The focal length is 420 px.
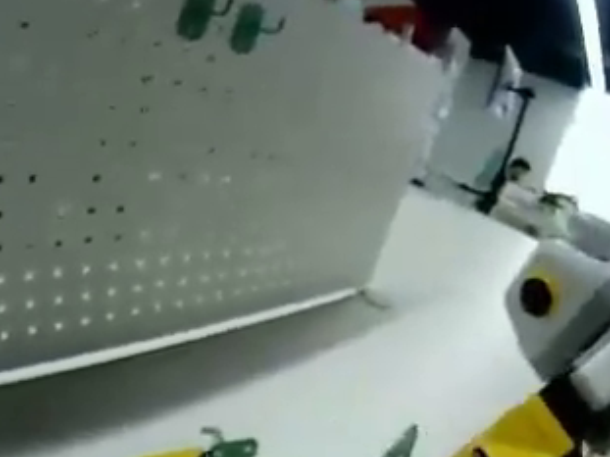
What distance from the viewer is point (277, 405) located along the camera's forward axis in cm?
37.6

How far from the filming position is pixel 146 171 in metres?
0.318

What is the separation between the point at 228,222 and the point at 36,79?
23.3cm

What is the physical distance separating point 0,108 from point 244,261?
0.974 feet

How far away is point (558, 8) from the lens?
128.00 inches

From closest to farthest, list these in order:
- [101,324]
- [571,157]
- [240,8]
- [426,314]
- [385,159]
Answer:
[240,8], [101,324], [385,159], [426,314], [571,157]

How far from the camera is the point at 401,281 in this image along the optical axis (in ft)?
2.568

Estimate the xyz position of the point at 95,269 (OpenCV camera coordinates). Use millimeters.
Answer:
(-176, 32, 317)

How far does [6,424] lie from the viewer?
24.0 cm

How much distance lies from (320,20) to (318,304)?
0.386 m

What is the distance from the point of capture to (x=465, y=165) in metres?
4.784

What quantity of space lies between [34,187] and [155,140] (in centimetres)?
10.4

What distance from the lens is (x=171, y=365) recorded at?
1.260ft

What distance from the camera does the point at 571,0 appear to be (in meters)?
3.001

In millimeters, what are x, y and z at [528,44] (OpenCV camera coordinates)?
(2697, -2342, 4265)

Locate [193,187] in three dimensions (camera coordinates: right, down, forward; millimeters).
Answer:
(-99, -37, 360)

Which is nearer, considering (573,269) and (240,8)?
(573,269)

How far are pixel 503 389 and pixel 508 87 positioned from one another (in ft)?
6.416

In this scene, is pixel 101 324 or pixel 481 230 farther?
pixel 481 230

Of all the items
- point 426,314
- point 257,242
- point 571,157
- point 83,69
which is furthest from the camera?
point 571,157

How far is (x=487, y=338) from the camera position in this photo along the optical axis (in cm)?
64.1

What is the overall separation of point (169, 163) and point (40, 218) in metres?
0.116

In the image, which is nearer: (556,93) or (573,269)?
(573,269)
